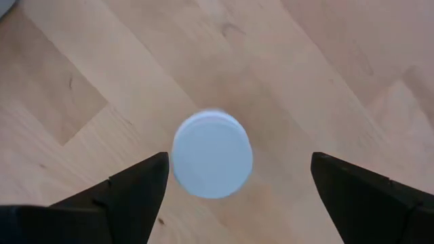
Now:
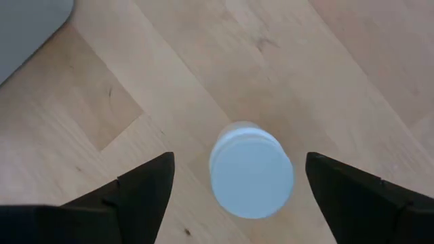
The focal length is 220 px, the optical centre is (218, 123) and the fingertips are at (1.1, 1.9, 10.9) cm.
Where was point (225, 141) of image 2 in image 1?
[187, 124]
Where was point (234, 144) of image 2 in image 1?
[195, 126]
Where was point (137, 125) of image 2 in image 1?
[102, 117]
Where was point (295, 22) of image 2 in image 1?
[259, 8]
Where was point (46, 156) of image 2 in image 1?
[5, 154]
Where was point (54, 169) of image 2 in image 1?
[13, 168]
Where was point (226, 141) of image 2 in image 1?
[188, 124]
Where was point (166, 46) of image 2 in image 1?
[128, 33]
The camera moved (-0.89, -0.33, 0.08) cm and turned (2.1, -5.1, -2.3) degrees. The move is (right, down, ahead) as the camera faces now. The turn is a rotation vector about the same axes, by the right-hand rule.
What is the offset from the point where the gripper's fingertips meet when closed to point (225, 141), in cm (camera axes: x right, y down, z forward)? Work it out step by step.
Match in image 1: (187, 124)
Lens distortion: small
Corrected for the turn = (187, 124) rotated by (-2.1, 5.1, 2.3) degrees = (207, 131)
Disparity in x = 207 - 225 = -18 px
Pixels from centre = 207 - 218 = -11 px
Depth = (focal length × move right - pixels from centre × move ahead) / disparity = (220 × (-0.89) - (-11) × 0.08) / (-18) = (-195.8 - (-0.88)) / (-18) = -194.92 / (-18) = 10.8 cm
Right of the camera = (x - centre x) × depth / focal length = (225 - 218) × 10.8 / 220 = 0.3 cm
Down from the camera = (y - centre y) × depth / focal length = (141 - 123) × 10.8 / 220 = 0.9 cm
Offset = (right, down, depth) - fingertips = (0.3, 0.9, 10.8) - (1.1, 1.9, 10.9) = (-0.8, -1.0, -0.1) cm
Between the fingers? yes
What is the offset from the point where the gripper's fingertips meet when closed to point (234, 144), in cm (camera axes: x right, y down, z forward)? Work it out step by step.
Match in image 1: (195, 126)
Lens distortion: small
Corrected for the turn = (195, 126) rotated by (-2.1, 5.1, 2.3) degrees = (214, 134)
Disparity in x = 214 - 234 = -20 px
Pixels from centre = 214 - 218 = -4 px
Depth = (focal length × move right - pixels from centre × move ahead) / disparity = (220 × (-0.89) - (-4) × 0.08) / (-20) = (-195.8 - (-0.32)) / (-20) = -195.48 / (-20) = 9.8 cm
Right of the camera = (x - centre x) × depth / focal length = (234 - 218) × 9.8 / 220 = 0.7 cm
Down from the camera = (y - centre y) × depth / focal length = (144 - 123) × 9.8 / 220 = 0.9 cm
Offset = (right, down, depth) - fingertips = (0.7, 0.9, 9.8) - (1.1, 1.9, 10.9) = (-0.4, -1.0, -1.1) cm
Between the fingers? maybe
